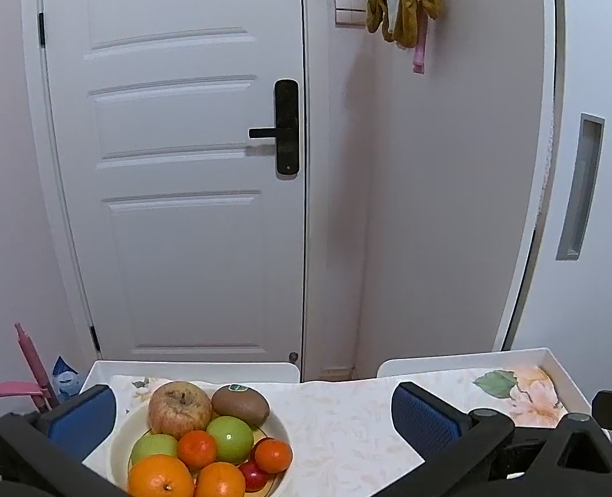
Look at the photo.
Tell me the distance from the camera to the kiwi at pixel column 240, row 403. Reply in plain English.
Depth: 0.429 meters.
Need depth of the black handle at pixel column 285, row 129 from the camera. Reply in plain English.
Looks like 1.180 meters.
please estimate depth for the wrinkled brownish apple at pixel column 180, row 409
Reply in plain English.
That's 0.406 meters.
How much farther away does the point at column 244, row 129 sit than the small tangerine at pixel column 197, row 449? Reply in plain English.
By about 0.821 meters.
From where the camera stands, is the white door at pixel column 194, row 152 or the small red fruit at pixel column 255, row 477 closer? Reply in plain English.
The small red fruit, I think.
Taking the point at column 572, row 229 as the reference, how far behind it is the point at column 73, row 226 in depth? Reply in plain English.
About 0.729 meters further away.
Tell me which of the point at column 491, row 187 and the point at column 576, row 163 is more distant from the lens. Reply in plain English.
The point at column 491, row 187 is the farther one.
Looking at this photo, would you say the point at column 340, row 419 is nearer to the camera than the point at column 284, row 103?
yes
